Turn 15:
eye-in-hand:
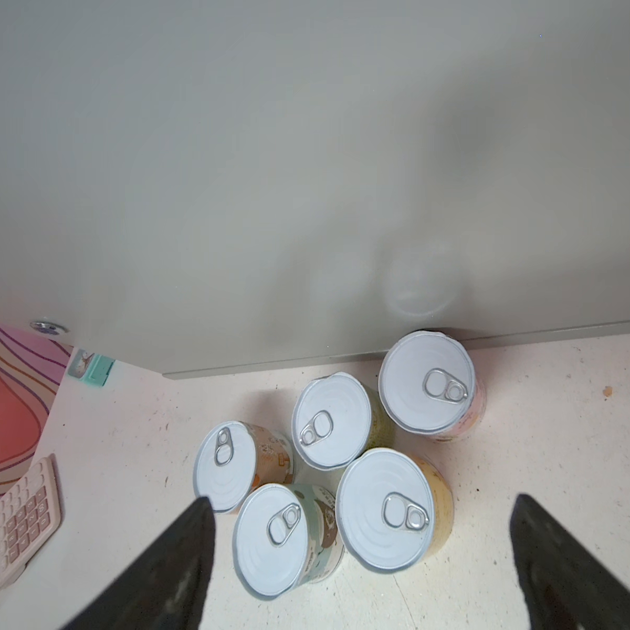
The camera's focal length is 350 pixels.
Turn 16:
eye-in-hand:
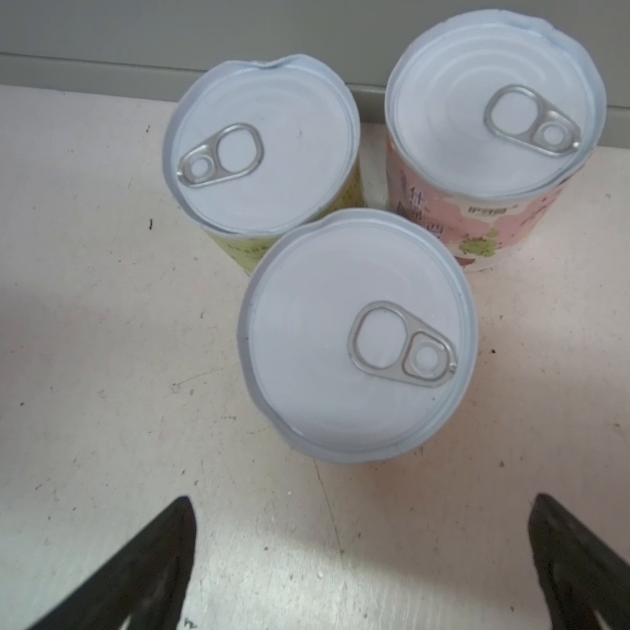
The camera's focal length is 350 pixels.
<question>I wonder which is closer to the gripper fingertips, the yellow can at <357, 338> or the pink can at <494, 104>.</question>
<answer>yellow can</answer>
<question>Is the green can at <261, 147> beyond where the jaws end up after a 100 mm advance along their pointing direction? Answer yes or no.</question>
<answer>no</answer>
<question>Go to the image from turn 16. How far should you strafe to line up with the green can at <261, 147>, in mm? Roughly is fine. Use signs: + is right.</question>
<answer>-33</answer>
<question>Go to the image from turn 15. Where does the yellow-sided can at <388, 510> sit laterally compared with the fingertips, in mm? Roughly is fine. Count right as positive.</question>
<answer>+24</answer>
